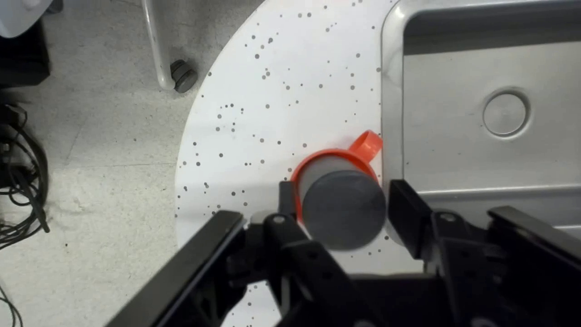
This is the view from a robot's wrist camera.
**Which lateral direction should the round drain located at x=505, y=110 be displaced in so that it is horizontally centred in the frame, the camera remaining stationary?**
Left.

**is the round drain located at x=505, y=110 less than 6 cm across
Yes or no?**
Yes.

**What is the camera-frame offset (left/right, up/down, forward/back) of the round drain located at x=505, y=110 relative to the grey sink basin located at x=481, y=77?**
Right by 2.4 cm; down by 2.8 cm; forward by 0.4 cm.

